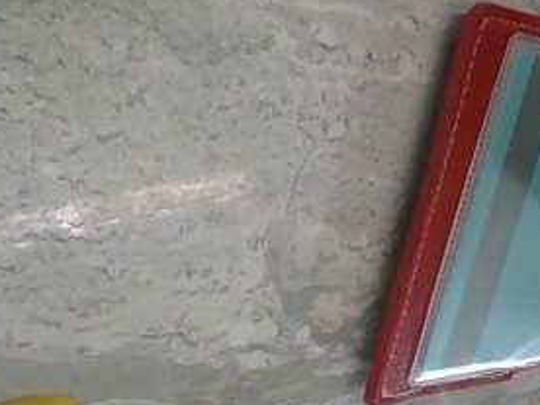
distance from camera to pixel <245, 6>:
5.8 inches
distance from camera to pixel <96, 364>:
6.3 inches
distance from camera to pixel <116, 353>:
6.4 inches
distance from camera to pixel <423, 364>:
8.0 inches
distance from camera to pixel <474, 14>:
6.7 inches
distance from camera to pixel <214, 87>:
5.9 inches
